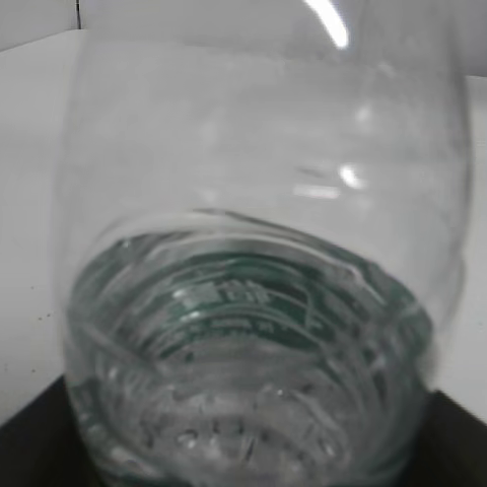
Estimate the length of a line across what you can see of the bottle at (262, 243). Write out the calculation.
Actual size ≈ 22.4 cm
Edge pixels: (54, 243), (462, 243)
Size in pixels = 462 - 54 = 408 px
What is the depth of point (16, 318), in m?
0.210
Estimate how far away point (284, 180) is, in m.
0.334
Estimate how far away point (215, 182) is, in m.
0.325
